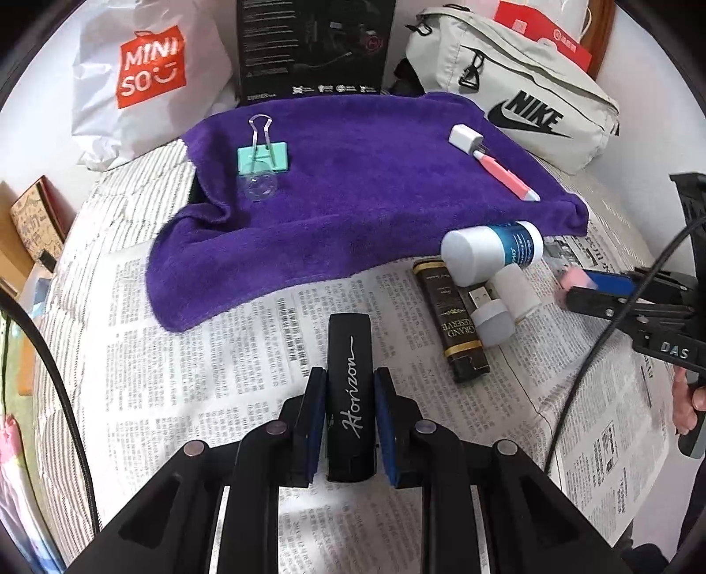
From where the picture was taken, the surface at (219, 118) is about 20.9 cm away.
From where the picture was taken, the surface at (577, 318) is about 16.4 cm away.
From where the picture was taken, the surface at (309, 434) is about 7.9 cm away.
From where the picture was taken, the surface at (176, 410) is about 11.6 cm away.
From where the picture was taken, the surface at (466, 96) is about 26.8 cm away.
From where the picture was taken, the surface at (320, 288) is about 16.0 cm away.
